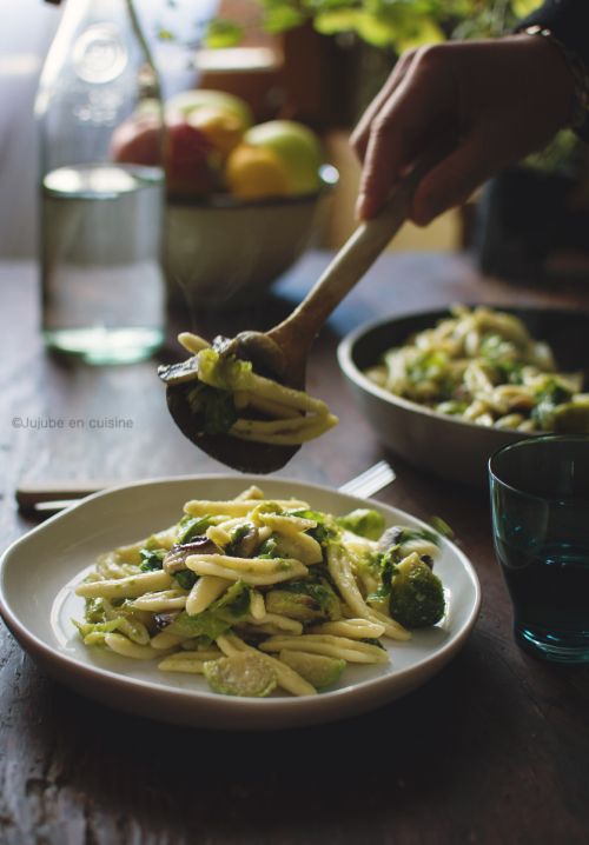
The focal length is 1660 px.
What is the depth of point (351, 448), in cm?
117.7
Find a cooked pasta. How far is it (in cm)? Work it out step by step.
Pixel: (259, 594)
Edges: (86, 609), (436, 580)
Span in the image = sqrt((436 - 86)**2 + (609 - 580)**2) = 351 px
Real span ~ 19.2 cm
Depth = focal length * real span / span in the image = 1660 * 19.2 / 351 = 90.8 cm
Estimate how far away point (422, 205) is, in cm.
110.7
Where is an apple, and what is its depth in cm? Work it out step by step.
Pixel: (211, 101)
Edges: (167, 100), (250, 110)
Span in the image = sqrt((250 - 167)**2 + (110 - 100)**2) = 84 px
Real span ~ 7.7 cm
Depth = focal length * real span / span in the image = 1660 * 7.7 / 84 = 152.2 cm
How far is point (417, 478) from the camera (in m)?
1.128
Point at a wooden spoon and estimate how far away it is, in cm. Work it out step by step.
Pixel: (290, 338)
Edges: (200, 446), (422, 168)
Span in the image = sqrt((422 - 200)**2 + (446 - 168)**2) = 356 px
Real span ~ 21.4 cm
Depth = focal length * real span / span in the image = 1660 * 21.4 / 356 = 99.8 cm
